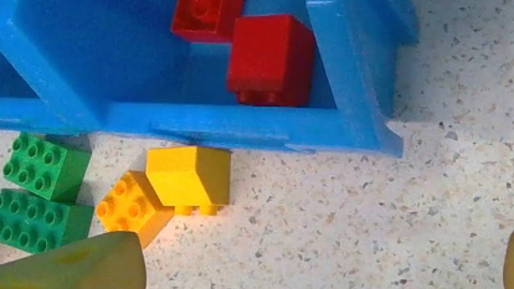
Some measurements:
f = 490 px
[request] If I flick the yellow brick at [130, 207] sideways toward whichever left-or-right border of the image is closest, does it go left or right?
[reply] Left.
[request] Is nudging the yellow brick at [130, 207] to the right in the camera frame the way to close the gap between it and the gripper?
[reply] Yes.
